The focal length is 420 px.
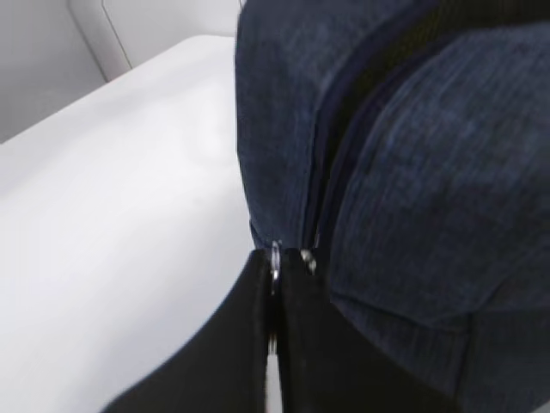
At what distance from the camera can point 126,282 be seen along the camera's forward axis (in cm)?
32.2

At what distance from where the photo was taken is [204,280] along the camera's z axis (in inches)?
11.85

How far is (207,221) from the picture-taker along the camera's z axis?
352mm

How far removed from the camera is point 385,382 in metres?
0.062

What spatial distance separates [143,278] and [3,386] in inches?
4.26

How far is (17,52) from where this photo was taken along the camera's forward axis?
0.771 m

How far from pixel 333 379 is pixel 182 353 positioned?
0.085 feet

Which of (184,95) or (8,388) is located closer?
(8,388)

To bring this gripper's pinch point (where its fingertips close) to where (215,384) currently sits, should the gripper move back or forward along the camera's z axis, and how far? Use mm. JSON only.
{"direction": "back", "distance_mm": 59}

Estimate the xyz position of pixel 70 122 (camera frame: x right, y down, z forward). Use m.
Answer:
(-0.299, -0.099, 0.614)

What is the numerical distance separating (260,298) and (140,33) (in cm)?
87.6

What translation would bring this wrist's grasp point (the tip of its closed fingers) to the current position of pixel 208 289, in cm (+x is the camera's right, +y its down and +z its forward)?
(-4.7, 4.3, 17.3)

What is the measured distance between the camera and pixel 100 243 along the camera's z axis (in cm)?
36.9

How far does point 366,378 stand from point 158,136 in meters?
0.472

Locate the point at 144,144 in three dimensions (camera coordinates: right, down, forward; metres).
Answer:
(-0.154, -0.055, 0.493)

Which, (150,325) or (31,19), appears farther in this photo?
(31,19)

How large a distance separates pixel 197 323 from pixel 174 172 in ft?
0.633

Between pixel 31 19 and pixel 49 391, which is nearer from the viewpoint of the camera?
pixel 49 391

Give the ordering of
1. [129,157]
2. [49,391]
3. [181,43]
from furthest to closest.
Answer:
1. [181,43]
2. [129,157]
3. [49,391]

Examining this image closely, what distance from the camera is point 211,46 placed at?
715 mm

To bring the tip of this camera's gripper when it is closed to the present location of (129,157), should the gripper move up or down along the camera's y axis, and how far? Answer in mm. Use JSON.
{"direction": "up", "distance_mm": 64}

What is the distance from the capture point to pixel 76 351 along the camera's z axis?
0.283 metres

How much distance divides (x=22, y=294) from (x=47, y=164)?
226 millimetres

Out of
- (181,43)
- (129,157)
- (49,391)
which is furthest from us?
(181,43)

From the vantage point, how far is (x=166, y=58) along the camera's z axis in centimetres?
73.3

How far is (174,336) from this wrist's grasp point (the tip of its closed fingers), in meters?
0.177

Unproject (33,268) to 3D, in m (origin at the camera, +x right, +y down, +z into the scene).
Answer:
(-0.209, 0.067, 0.365)
